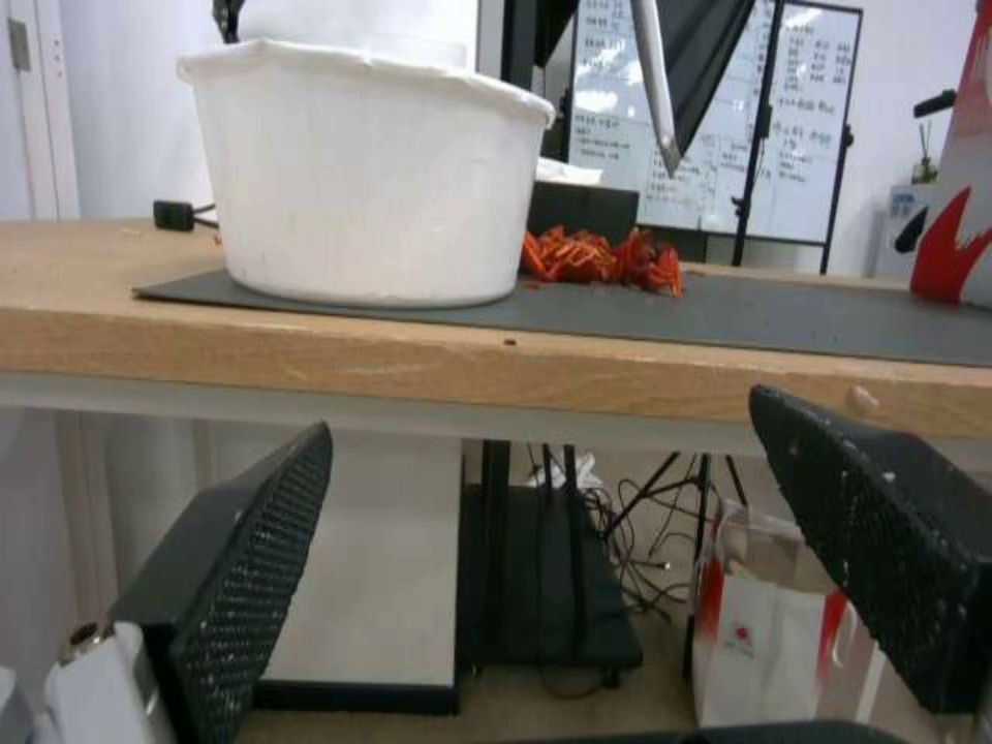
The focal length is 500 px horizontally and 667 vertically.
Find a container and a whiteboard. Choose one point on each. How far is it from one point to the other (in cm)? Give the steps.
Container: pixel (373, 177), depth ≈ 24.2 cm
Whiteboard: pixel (611, 135), depth ≈ 246.9 cm
Offset across the image ≈ 103.0 cm
Depth offset = 246.9 - 24.2 = 222.7 cm
Total distance = sqrt(offset across the image^2 + depth offset^2) = sqrt(103.0^2 + 222.7^2) = 245.4 cm
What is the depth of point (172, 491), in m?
0.913
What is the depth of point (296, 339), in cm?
22.4
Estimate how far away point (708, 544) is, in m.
1.078
